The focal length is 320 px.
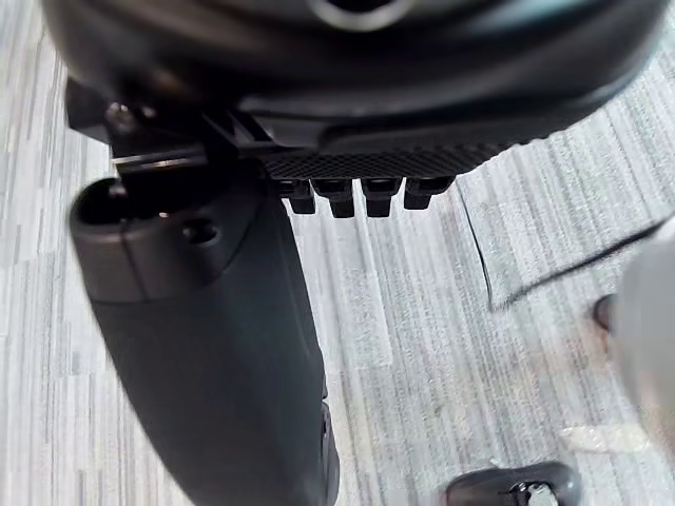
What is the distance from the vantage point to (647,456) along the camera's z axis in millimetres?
446

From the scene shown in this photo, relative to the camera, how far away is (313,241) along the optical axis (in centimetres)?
66.8

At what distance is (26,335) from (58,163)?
54.3 cm

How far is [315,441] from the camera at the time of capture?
87 mm

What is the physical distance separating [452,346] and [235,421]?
1.773 ft

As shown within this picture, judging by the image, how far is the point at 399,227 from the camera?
0.619 metres

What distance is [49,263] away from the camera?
3.053 ft

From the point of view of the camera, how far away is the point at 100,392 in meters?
0.756

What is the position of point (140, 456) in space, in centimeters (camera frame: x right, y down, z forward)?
(-44.0, 43.5, 68.1)

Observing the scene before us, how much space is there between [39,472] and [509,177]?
1.282m

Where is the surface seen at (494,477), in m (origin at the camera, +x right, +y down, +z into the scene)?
(0.231, 0.345, 0.493)

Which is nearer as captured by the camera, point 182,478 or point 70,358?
point 182,478

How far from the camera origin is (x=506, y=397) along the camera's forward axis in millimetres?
513

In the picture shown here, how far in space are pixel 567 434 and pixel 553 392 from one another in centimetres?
6.1

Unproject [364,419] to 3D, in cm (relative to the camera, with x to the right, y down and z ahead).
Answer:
(3.4, 29.0, 56.5)

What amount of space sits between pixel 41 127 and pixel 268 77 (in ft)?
5.148

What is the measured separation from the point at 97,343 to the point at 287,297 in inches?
38.08

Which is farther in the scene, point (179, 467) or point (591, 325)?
point (591, 325)

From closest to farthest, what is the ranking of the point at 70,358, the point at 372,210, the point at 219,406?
the point at 219,406, the point at 372,210, the point at 70,358

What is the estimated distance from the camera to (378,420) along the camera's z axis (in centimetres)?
55.8

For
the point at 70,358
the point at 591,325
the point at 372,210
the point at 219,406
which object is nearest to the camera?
the point at 219,406

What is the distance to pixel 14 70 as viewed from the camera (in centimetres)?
130.4

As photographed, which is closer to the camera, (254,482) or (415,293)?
(254,482)
